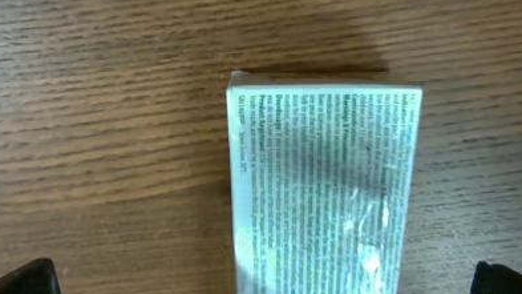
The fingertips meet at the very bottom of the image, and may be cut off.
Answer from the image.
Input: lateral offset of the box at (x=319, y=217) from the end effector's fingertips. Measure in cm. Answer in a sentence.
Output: To be in line with the box at (x=319, y=217), the fingertips should slide 1.2 cm right.
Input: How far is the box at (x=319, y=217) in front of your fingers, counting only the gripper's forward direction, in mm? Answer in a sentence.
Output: The forward offset of the box at (x=319, y=217) from the gripper's fingertips along the tool axis is 26 mm.
